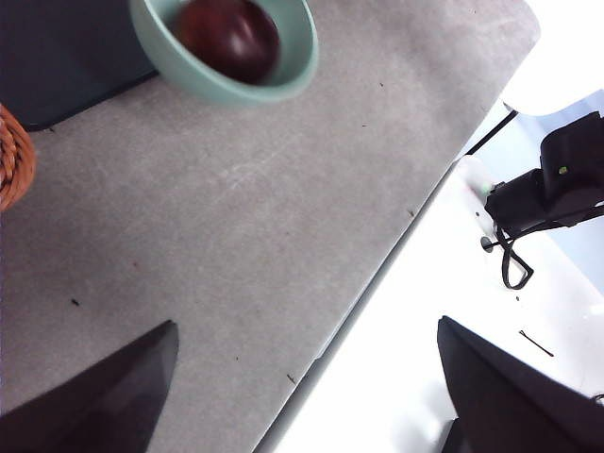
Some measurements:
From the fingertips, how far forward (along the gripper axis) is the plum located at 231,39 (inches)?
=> 8.3 inches
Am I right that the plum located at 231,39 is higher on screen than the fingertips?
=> yes
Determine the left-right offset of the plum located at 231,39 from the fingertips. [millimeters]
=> 53 millimeters left
